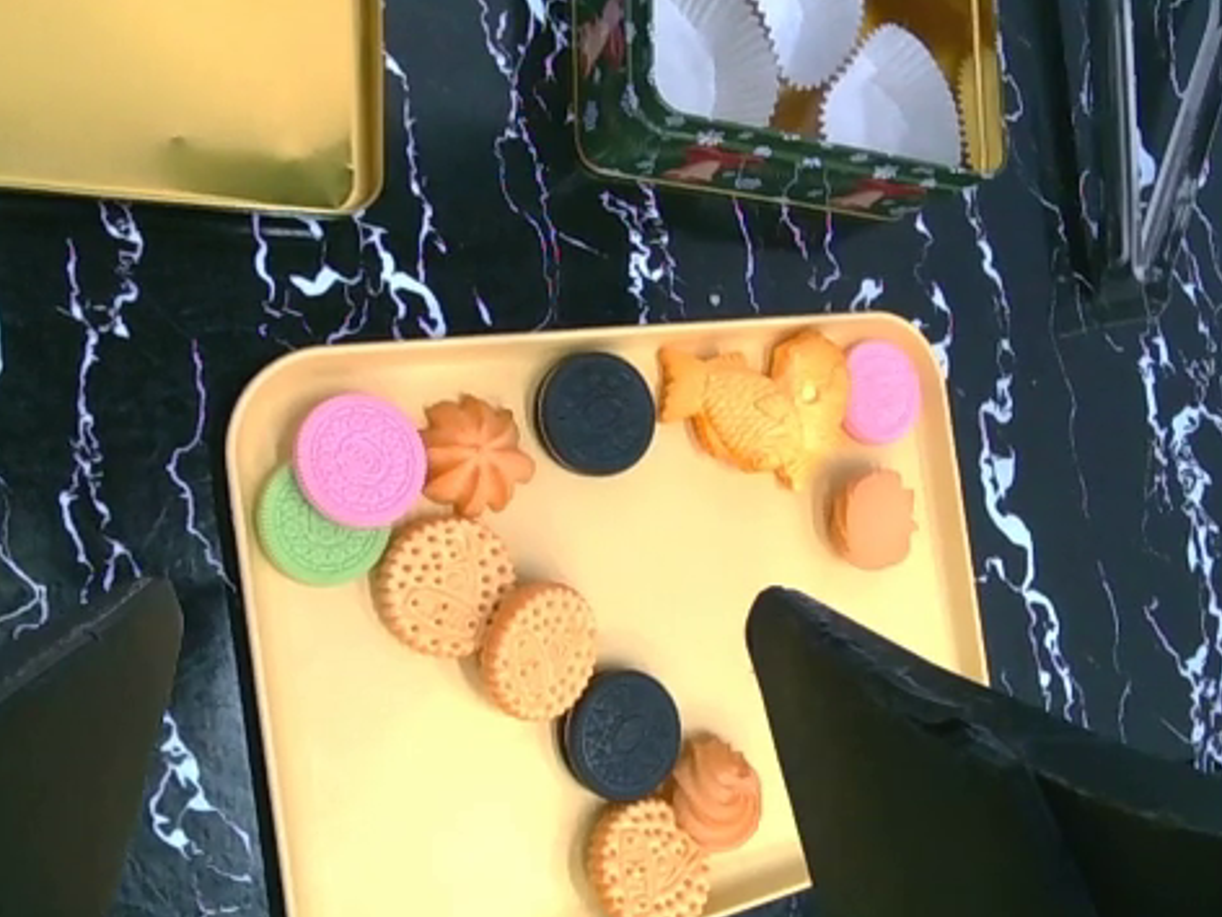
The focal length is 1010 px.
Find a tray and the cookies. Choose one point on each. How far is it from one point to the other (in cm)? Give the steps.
Tray: pixel (397, 845), depth ≈ 33.6 cm
Cookies: pixel (534, 646), depth ≈ 34.1 cm
Gap in the image plane ≈ 8.0 cm
Depth gap = 34.1 - 33.6 = 0.5 cm
Straight-line distance = √(gap in the image plane² + depth gap²) = √(8.0² + 0.5²) = 8.0 cm
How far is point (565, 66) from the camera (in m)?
0.39
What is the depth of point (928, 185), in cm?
40.0
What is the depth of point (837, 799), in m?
0.12
